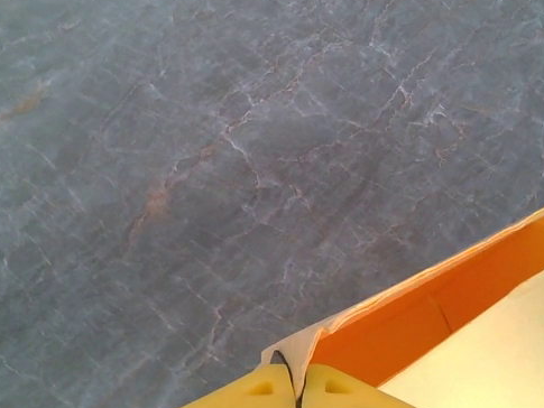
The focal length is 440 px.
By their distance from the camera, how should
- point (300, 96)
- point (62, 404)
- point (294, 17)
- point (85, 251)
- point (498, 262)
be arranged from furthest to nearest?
1. point (294, 17)
2. point (300, 96)
3. point (85, 251)
4. point (62, 404)
5. point (498, 262)

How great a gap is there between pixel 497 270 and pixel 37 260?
0.728ft

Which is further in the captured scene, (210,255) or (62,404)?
(210,255)

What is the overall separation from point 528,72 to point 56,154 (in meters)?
0.36

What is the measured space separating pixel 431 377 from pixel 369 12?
31.6 centimetres

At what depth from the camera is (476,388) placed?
0.12 meters

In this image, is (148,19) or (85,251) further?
(148,19)

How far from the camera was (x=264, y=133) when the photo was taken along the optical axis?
29.0cm

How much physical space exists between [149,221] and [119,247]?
2.2cm

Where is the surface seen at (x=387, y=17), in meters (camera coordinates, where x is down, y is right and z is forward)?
(-0.152, 0.094, 0.361)

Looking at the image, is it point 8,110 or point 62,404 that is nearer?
point 62,404

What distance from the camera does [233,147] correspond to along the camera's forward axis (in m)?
0.28

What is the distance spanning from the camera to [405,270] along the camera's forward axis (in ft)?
0.86

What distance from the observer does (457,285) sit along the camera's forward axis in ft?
0.61

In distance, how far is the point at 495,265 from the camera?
178 mm

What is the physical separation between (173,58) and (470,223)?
0.747ft

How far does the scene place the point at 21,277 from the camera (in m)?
0.23

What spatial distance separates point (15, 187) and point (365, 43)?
0.855 feet

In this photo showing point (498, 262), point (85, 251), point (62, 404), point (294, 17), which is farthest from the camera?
point (294, 17)

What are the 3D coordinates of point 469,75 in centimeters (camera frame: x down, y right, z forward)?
(-10.2, 15.7, 34.8)

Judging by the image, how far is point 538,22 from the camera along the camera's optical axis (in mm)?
394

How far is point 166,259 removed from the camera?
243 mm

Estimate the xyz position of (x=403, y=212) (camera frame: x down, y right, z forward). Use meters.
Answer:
(0.006, 0.085, 0.281)
